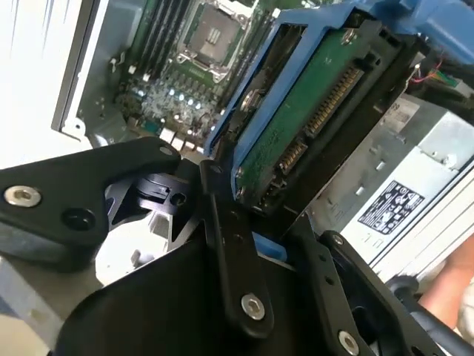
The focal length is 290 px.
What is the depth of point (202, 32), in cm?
39.3
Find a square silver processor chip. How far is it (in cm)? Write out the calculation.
Position in the image: (215, 35)
Edge pixels: (196, 29), (230, 44)
Size in the image = sqrt((230 - 196)^2 + (44 - 29)^2) = 37 px
True size ≈ 5.0 cm
Depth = focal length * true size / size in the image = 290 * 5.0 / 37 = 39.2 cm
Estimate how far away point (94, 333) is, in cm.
5.3
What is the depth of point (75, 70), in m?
0.279
